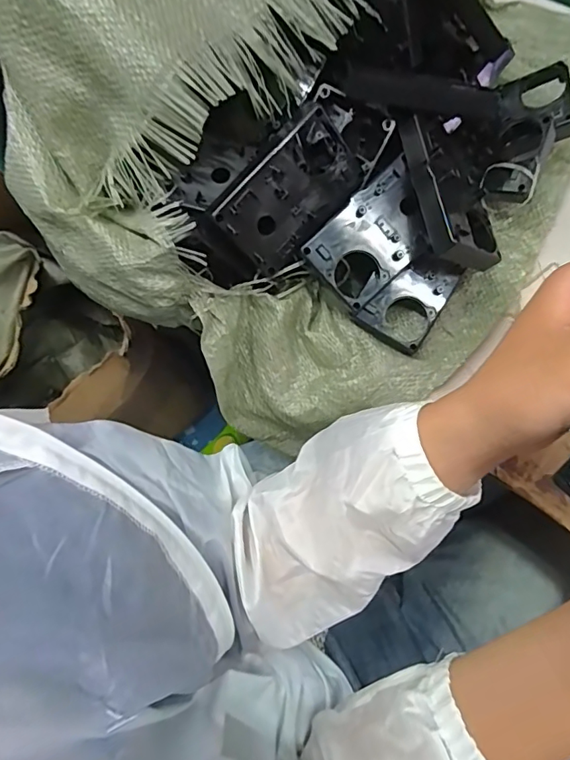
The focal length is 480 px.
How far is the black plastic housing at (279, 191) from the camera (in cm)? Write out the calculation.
Endpoints: (341, 136), (222, 262)
True span: about 11.9 cm
Apparent span = sqrt((341 - 222)^2 + (262 - 136)^2) = 173 px
Depth = focal length * true span / apparent span = 480 * 11.9 / 173 = 33.0 cm
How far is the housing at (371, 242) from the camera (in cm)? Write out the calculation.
Endpoints: (305, 260), (407, 167)
True span: about 9.7 cm
Apparent span = sqrt((407 - 305)^2 + (260 - 167)^2) = 138 px
Depth = focal length * true span / apparent span = 480 * 9.7 / 138 = 33.7 cm
